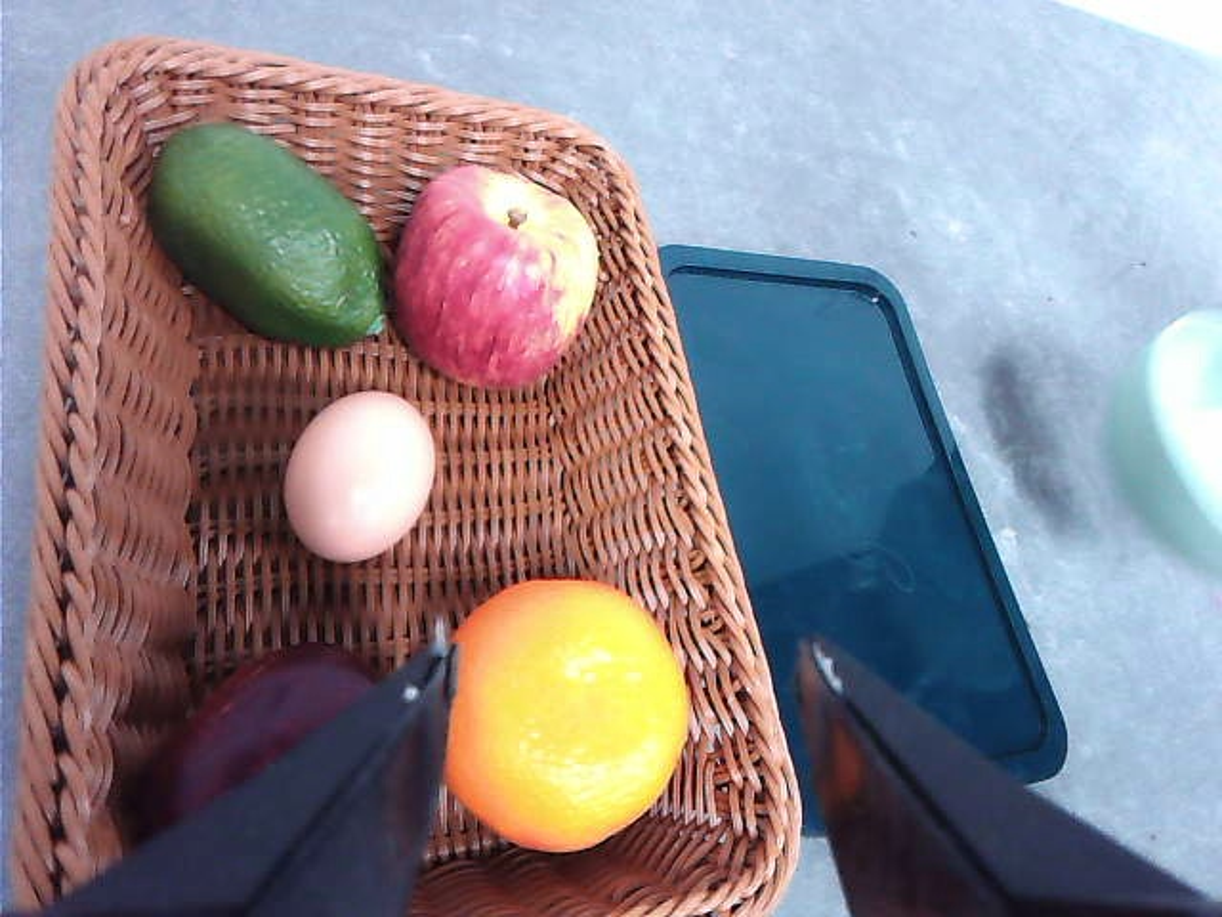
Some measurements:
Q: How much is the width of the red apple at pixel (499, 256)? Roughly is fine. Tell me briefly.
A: My estimate is 3in.
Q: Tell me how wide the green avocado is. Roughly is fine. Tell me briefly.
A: Looks like 2in.
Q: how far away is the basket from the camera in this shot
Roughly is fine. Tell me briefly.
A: Roughly 10in.
